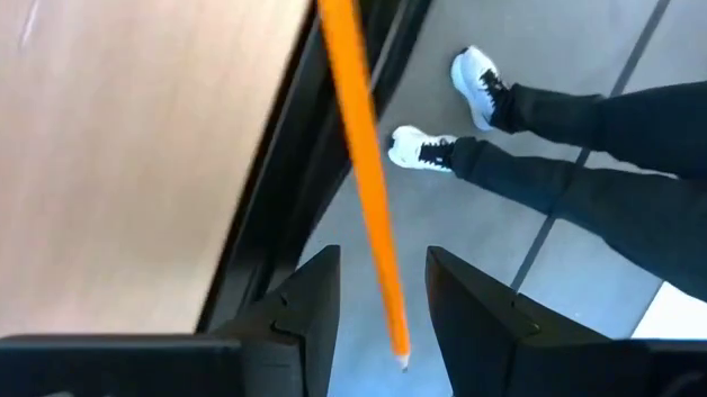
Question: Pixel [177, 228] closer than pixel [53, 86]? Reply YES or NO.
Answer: NO

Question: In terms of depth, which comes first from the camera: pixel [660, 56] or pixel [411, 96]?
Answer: pixel [411, 96]

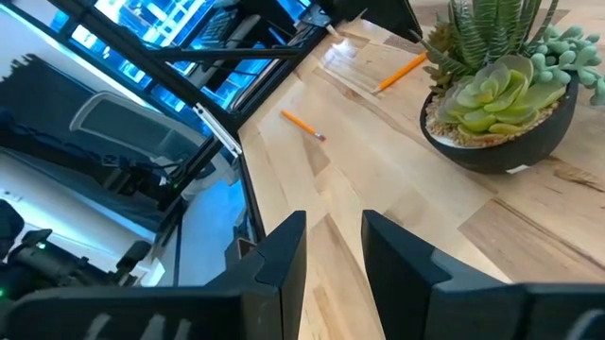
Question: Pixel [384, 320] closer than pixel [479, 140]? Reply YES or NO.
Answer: YES

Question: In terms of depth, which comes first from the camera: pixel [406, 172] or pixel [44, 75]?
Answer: pixel [406, 172]

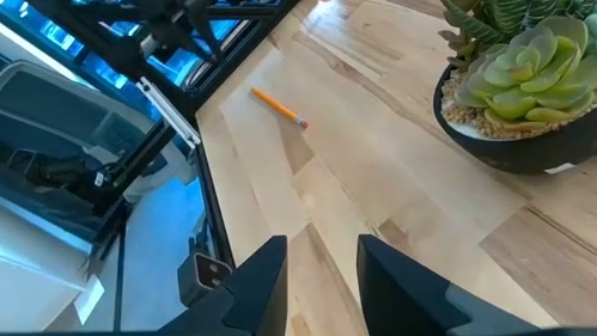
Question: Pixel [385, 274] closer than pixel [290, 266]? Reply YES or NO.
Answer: YES

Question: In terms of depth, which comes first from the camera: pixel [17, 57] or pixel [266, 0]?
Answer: pixel [266, 0]

